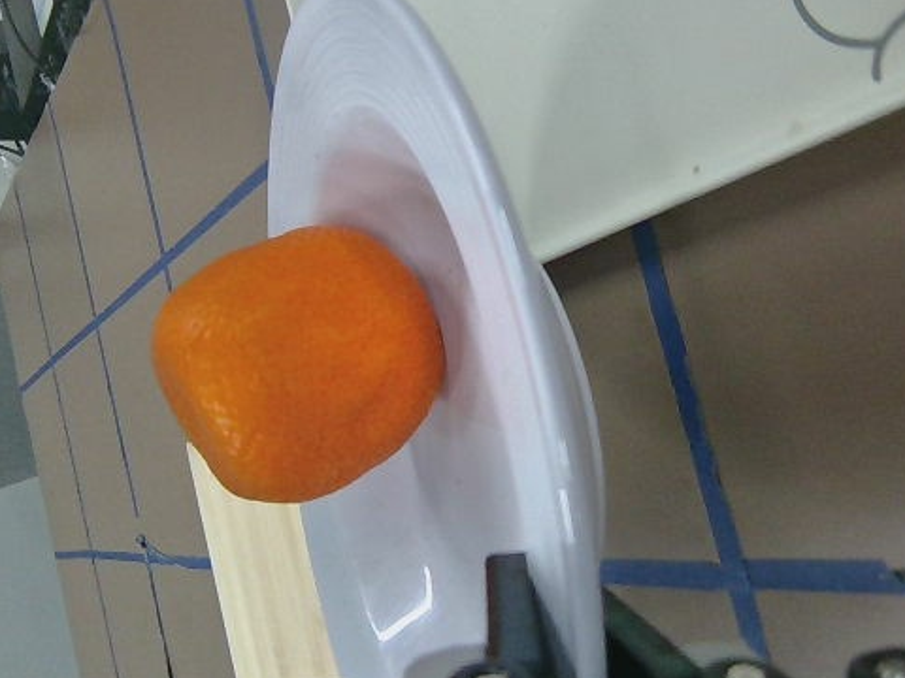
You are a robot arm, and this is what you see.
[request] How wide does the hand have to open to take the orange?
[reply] about 7 cm
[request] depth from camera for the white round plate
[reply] about 22 cm
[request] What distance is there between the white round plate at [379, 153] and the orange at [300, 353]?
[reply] about 5 cm
